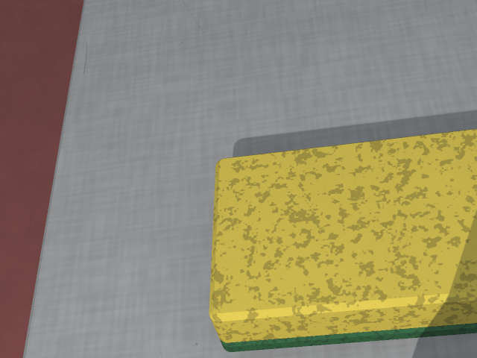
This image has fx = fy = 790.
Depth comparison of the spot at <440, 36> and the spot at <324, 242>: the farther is the spot at <440, 36>.
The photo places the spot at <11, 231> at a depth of 137.1 cm.
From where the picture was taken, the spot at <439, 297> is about 25.1 cm away.
